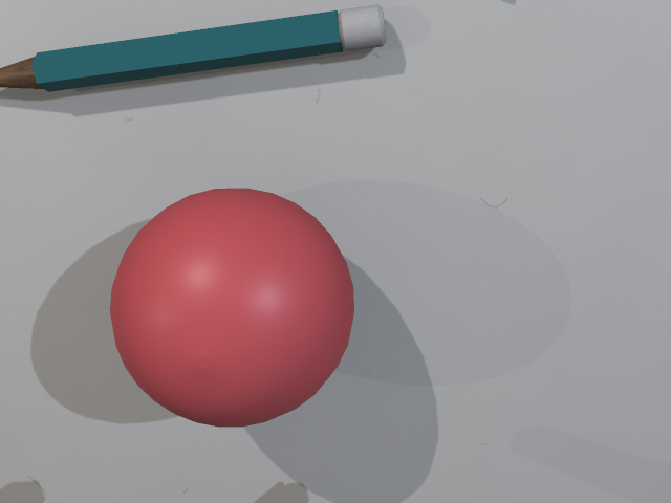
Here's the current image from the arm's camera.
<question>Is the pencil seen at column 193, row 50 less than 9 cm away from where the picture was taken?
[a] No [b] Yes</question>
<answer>[a] No</answer>
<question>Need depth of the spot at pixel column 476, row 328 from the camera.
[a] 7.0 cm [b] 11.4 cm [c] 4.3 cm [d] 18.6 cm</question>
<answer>[d] 18.6 cm</answer>
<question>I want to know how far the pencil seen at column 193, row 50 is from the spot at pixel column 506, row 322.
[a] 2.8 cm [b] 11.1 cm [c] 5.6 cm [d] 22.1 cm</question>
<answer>[b] 11.1 cm</answer>
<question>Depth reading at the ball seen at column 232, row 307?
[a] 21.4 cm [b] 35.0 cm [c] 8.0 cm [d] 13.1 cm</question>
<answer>[d] 13.1 cm</answer>
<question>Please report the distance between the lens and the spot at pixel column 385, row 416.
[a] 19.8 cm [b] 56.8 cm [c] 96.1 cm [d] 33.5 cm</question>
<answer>[a] 19.8 cm</answer>
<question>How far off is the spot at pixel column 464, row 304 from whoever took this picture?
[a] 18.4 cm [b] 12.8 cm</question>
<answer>[a] 18.4 cm</answer>
